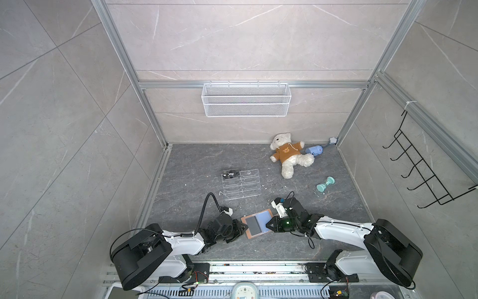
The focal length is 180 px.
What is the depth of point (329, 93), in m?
0.999
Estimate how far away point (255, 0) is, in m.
0.689
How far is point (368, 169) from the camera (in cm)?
100.3
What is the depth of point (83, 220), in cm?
65.0
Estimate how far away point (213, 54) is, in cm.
83.3
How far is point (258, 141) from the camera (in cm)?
126.6
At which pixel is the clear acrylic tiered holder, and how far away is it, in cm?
(241, 183), 96.9 cm
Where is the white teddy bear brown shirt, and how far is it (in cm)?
(288, 153), 106.5 cm
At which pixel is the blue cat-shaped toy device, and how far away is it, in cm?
(316, 151), 113.8 cm
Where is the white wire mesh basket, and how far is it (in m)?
(266, 102), 0.956 m
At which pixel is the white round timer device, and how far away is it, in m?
(242, 290), 0.693 m
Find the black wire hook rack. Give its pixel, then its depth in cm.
(442, 197), 58.9 cm
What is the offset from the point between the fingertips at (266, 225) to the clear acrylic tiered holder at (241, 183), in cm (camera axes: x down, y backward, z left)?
-18.2, -11.3, 12.0
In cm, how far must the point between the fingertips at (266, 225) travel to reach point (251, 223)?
7.2
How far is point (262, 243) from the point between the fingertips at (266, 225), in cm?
8.1
